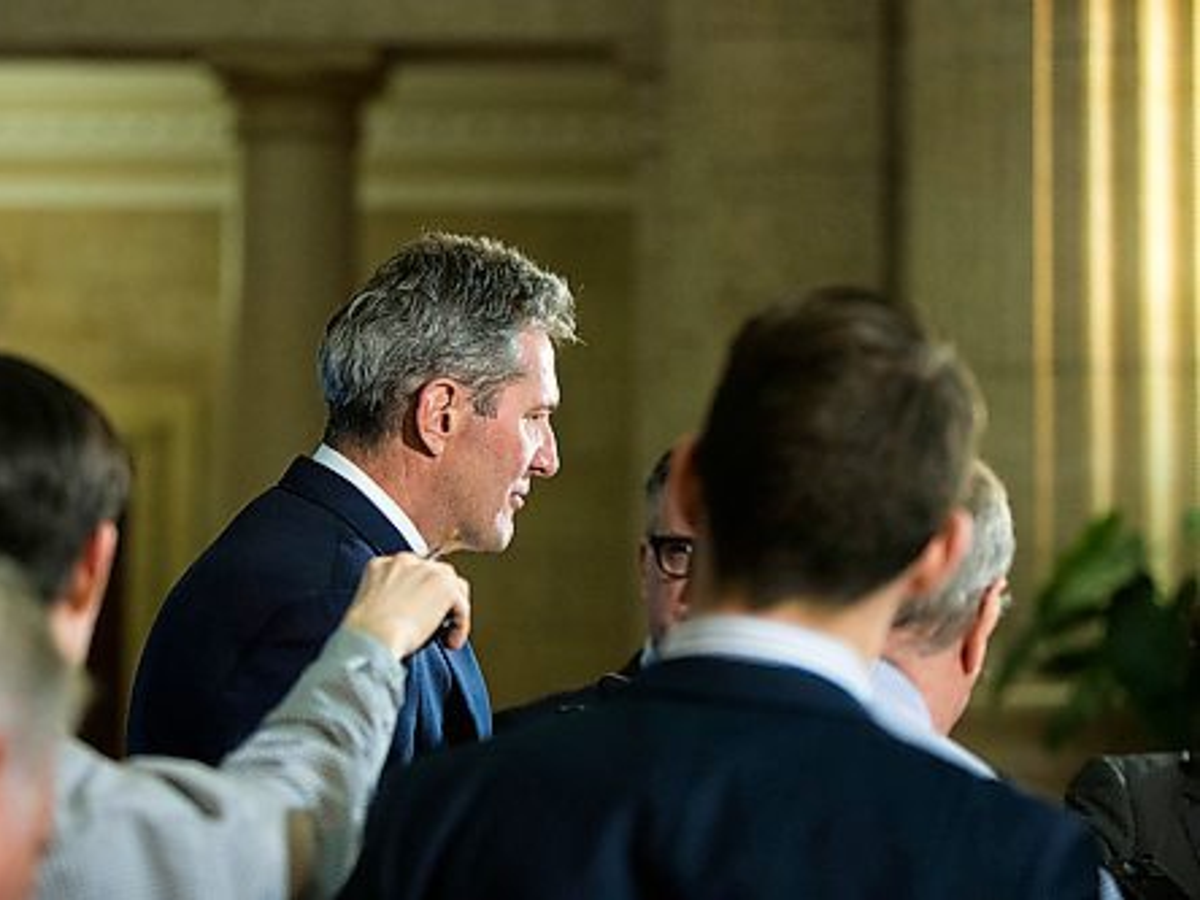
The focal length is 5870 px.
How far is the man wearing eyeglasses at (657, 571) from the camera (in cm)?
801.4
